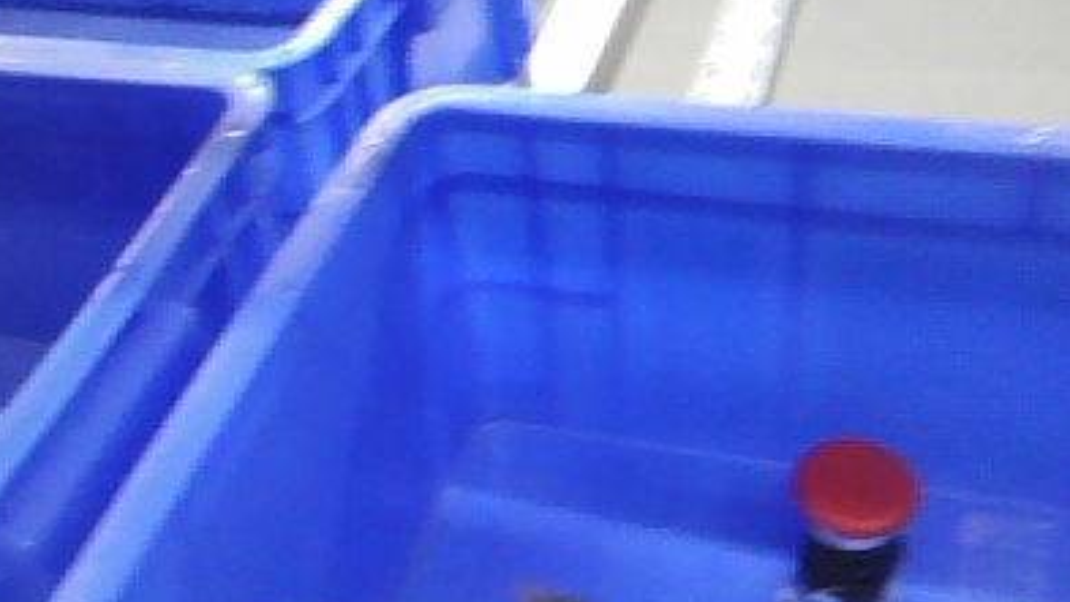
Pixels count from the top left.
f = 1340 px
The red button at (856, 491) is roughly 3.7 centimeters across.
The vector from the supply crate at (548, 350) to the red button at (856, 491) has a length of 14.3 centimeters.
